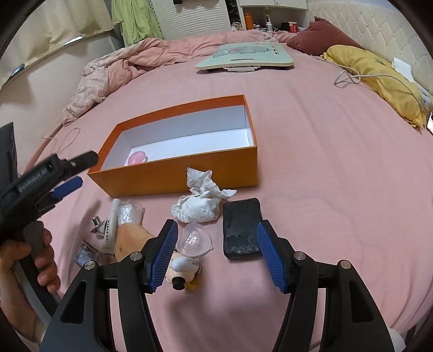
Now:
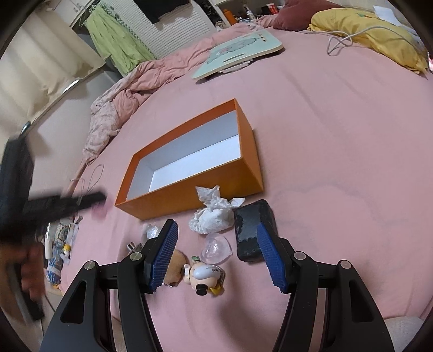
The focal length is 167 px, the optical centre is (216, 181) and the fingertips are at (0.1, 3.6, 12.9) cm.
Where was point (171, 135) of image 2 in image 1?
[163, 114]
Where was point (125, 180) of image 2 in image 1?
[104, 149]
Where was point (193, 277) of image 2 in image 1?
[171, 268]
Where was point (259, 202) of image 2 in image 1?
[251, 200]
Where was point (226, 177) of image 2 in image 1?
[222, 164]
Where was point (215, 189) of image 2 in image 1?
[209, 173]
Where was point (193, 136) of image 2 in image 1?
[187, 120]
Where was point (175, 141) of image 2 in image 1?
[165, 121]
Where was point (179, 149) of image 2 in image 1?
[167, 130]
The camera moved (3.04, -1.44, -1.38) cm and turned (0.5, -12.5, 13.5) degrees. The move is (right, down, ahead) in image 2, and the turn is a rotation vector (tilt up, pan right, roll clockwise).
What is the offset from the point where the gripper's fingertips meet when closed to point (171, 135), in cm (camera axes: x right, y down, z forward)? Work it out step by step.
Match in image 1: (163, 114)
Lens distortion: too large to triangulate
Depth by eye ~ 28.9 cm
Right of the camera ~ -8.1 cm
Down from the camera ~ -8.3 cm
From the fingertips = (right, down, depth) - fingertips = (-8.1, -8.3, 28.9) - (0.1, 3.6, 12.9) = (-8.2, -11.9, 16.0) cm
If I closed now, would that point be between the fingertips? no
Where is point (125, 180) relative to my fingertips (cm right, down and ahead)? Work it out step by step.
Match in image 1: (104, 149)
Lens distortion: too large to triangulate
Depth by eye ~ 29.1 cm
Right of the camera ~ -17.6 cm
Down from the camera ~ -0.1 cm
From the fingertips = (right, down, depth) - fingertips = (-17.6, -0.1, 29.1) - (0.1, 3.6, 12.9) = (-17.7, -3.7, 16.2) cm
If I closed now, would that point be between the fingertips? no
